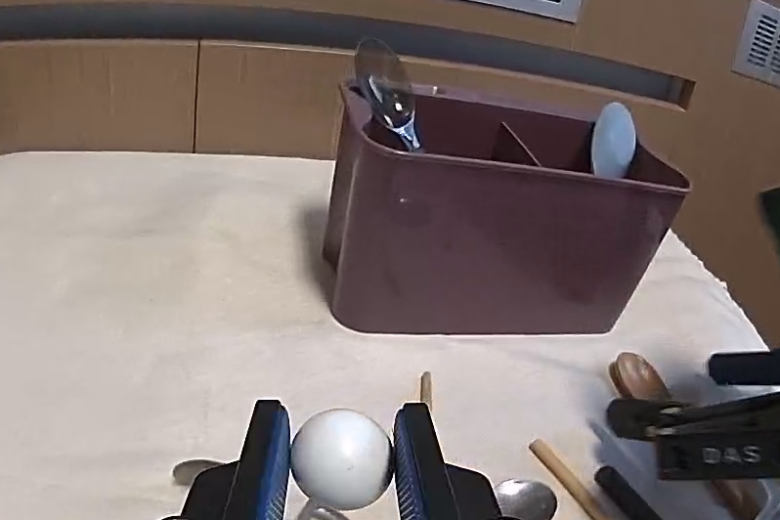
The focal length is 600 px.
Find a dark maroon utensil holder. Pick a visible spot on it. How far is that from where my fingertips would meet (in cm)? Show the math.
Where the fingertips would meet: pixel (336, 416), depth ≈ 13.1 cm
Dark maroon utensil holder: pixel (446, 239), depth ≈ 27.8 cm
Ahead = object depth - fingertip depth = 27.8 - 13.1 = 14.7 cm
Right of the fingertips ≈ 5.1 cm
Down from the fingertips ≈ -4.4 cm
Distance = √(ahead² + right² + down²) = √(14.7² + 5.1² + (-4.4)²) = 16.2 cm
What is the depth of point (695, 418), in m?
0.201
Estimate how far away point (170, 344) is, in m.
0.281
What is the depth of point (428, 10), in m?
0.417
